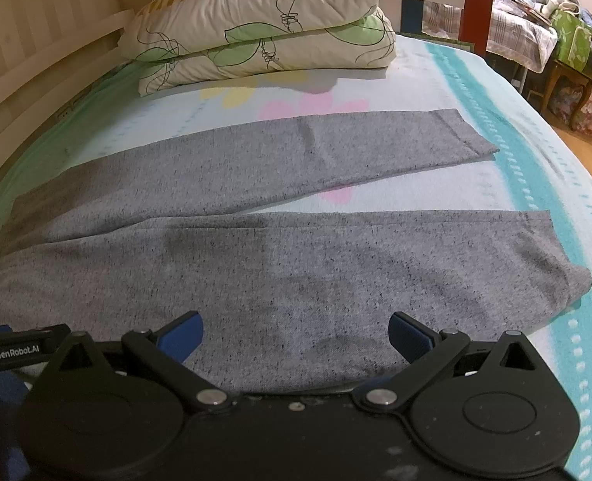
<question>From where this photo was taken, how far away is point (x=157, y=173), in cm? Number only.</question>
<answer>33.4</answer>
<question>Compare point (x=310, y=367) with point (x=333, y=303): which one is closer to the camera?</question>
<answer>point (x=310, y=367)</answer>
<question>depth of point (x=337, y=289) relative to point (x=509, y=384), how much more
Report lengths in cm. Number only.</question>
<answer>16.7</answer>
<question>In terms of distance from the camera, does point (x=510, y=95) exceed point (x=264, y=296)?</question>
<answer>yep</answer>
<question>distance point (x=264, y=296) and point (x=337, y=289)
Report lengths in cm. Number only.</question>
<answer>5.6</answer>
